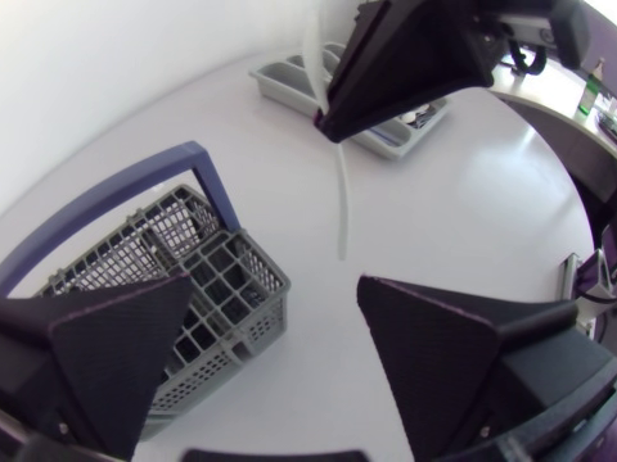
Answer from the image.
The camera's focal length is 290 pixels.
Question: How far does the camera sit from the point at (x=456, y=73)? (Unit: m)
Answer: It's roughly 0.103 m from the lens.

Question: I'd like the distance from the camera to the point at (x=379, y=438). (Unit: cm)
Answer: It's roughly 23.7 cm from the lens.

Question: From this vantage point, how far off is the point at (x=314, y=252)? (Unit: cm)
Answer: It's 36.1 cm away.

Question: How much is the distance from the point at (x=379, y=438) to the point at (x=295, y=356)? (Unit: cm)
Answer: approx 13.1 cm

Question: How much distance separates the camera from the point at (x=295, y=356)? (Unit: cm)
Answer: I'd say 28.7 cm.

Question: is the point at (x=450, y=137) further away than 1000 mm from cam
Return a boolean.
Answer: False

